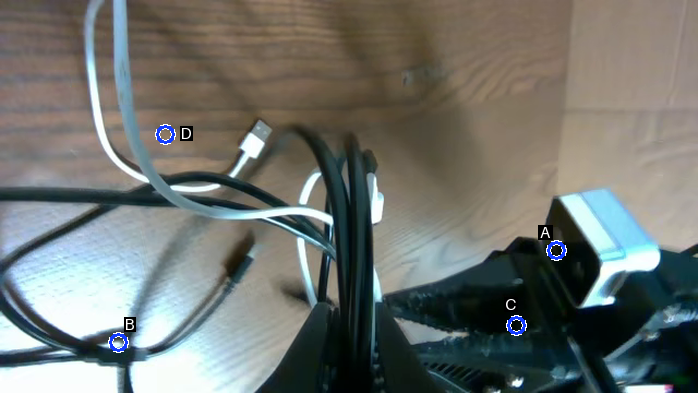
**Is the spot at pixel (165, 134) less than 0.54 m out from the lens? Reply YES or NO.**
YES

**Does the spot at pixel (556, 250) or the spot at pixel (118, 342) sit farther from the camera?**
spot at pixel (118, 342)

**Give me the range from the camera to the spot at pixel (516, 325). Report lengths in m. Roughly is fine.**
0.19

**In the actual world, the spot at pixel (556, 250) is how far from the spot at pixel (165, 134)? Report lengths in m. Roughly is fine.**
0.23

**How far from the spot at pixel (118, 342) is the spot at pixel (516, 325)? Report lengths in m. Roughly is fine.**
0.24

